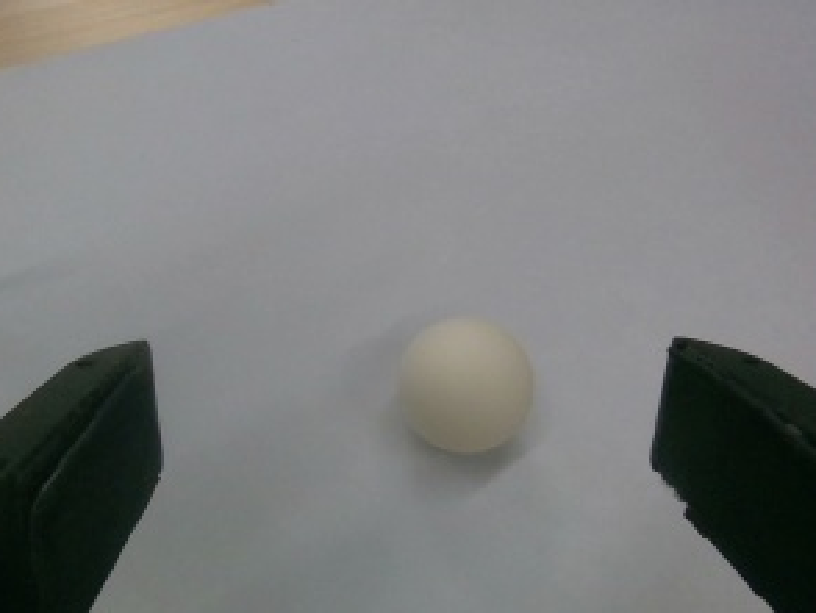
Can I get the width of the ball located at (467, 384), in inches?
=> Roughly 1.5 inches
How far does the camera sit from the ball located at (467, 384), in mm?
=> Roughly 164 millimeters
